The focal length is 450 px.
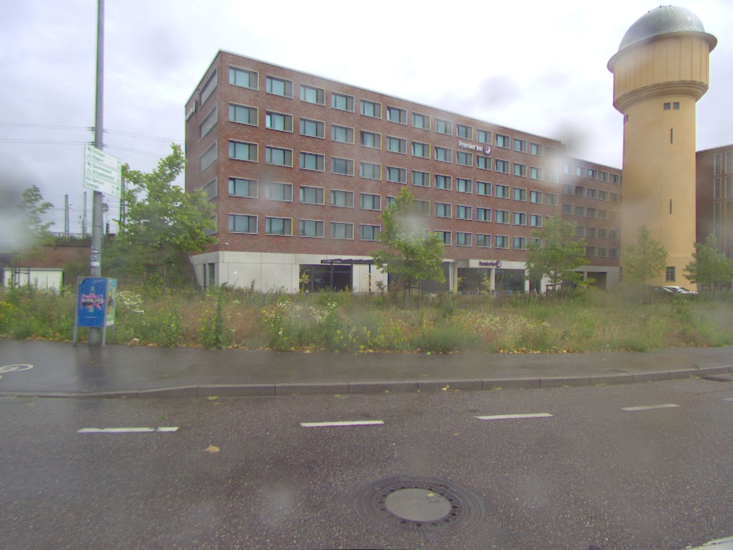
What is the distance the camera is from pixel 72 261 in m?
42.1

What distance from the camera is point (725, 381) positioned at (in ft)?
23.7

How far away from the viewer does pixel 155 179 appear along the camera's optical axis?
678 inches

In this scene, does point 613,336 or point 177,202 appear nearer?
point 613,336

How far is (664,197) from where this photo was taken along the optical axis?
59.5 meters

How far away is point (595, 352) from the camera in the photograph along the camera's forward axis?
10247 mm

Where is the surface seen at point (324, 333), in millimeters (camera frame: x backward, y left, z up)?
(-8614, 800, -1083)

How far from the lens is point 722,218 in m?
65.8

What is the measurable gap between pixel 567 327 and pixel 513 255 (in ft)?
160

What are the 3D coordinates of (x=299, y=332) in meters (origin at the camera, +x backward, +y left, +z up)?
(-8.97, 1.34, -1.10)

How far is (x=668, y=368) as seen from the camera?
8195 millimetres

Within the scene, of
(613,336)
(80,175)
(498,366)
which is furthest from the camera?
(613,336)

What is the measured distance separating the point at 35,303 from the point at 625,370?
1213 centimetres

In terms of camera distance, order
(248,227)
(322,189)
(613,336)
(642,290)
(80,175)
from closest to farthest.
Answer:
(80,175) < (613,336) < (642,290) < (248,227) < (322,189)

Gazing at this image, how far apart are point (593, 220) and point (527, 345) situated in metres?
73.5

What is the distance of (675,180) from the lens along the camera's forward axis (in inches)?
2344

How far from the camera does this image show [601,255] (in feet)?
248

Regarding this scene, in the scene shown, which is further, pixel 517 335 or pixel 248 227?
pixel 248 227

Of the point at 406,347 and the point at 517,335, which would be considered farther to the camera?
the point at 517,335

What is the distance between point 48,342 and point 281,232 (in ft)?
105

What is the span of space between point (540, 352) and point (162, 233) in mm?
13738

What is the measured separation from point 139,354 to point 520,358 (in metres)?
7.84

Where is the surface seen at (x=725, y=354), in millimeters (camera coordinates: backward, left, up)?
(-9969, -7926, -1683)
